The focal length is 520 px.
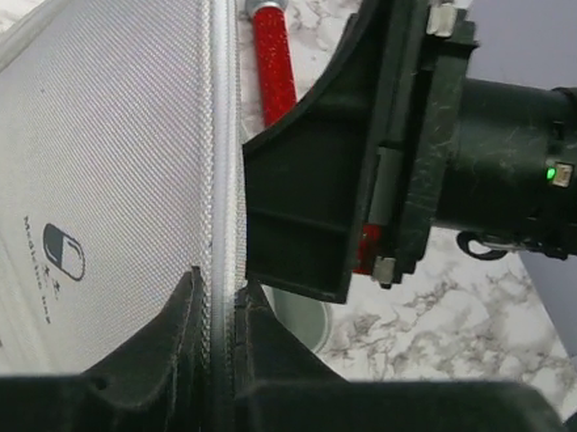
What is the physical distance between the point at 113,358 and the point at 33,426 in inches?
2.15

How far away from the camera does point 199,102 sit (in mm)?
146

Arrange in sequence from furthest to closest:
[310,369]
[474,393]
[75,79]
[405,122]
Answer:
[75,79] > [405,122] > [310,369] > [474,393]

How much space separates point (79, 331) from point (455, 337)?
1.673 ft

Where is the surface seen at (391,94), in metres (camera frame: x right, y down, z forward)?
(0.031, -0.037, 0.159)

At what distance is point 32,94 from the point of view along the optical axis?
212 mm

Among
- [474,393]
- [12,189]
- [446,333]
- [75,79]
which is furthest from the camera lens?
[446,333]

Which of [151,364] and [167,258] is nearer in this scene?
[151,364]

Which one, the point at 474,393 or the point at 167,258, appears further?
the point at 167,258

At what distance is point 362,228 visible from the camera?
0.567 feet

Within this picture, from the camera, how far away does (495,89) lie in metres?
0.179

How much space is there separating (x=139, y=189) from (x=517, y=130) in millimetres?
125

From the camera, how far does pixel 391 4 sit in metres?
0.154

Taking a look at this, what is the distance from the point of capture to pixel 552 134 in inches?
6.91

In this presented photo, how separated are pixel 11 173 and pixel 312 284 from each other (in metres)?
0.151

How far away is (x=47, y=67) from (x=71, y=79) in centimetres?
2.4

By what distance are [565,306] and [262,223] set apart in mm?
706

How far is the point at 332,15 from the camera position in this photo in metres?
0.731

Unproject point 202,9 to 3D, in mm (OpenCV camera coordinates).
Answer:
(-26, -61, 152)

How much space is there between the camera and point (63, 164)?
191 millimetres

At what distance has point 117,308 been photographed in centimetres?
17.1

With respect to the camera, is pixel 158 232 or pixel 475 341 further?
pixel 475 341

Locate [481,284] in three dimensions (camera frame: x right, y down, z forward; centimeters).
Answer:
(24.7, 8.8, 67.4)
